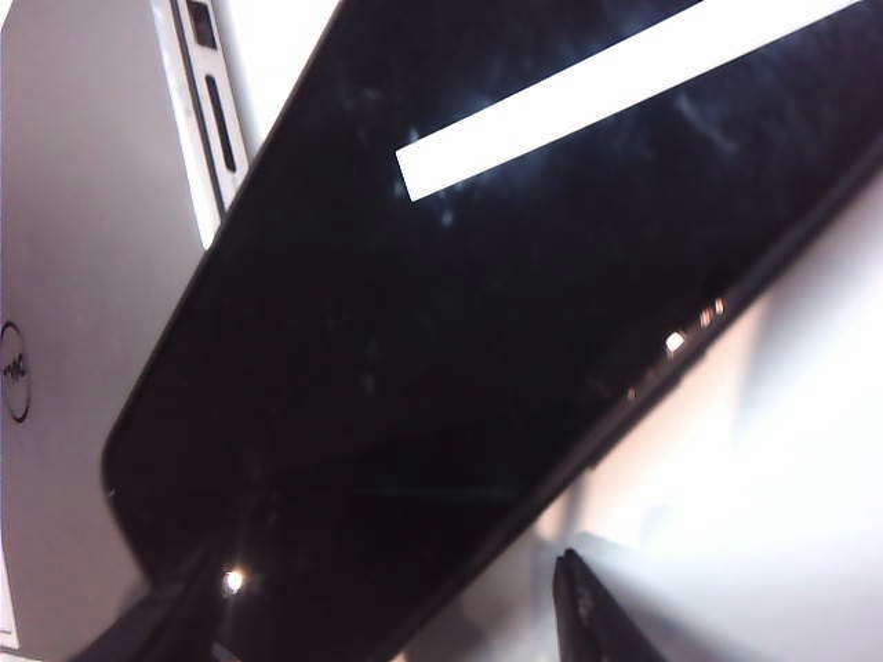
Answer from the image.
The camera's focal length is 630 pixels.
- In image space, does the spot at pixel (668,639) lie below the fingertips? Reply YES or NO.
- YES
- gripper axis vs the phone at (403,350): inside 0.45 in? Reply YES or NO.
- NO
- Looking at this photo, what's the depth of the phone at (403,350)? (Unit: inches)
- 4 in
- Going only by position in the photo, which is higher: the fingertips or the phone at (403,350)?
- the phone at (403,350)
